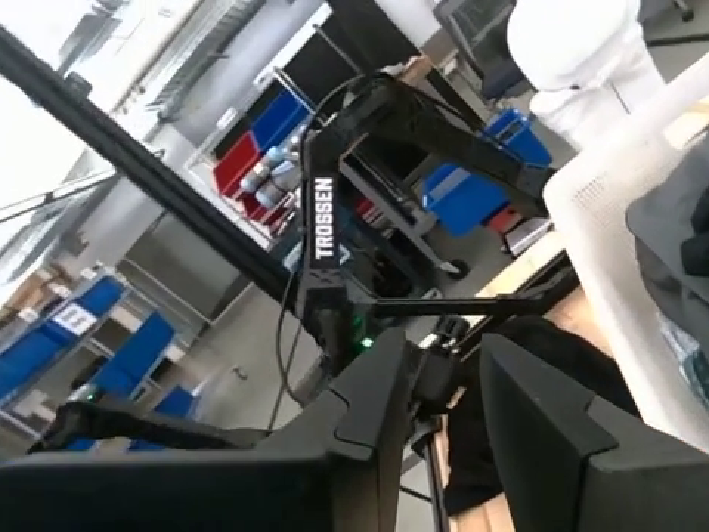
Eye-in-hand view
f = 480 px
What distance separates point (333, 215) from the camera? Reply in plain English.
The depth is 1.8 feet.
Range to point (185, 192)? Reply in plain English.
It's about 2.0 feet away.
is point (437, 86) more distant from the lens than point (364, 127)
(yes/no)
Yes
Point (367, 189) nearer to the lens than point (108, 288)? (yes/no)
Yes
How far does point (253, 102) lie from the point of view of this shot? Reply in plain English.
Estimated at 14.4 feet.
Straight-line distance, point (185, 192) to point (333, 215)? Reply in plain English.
Best guess: 0.7 feet.
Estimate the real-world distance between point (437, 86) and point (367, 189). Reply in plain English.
Around 2.9 feet, point to point.
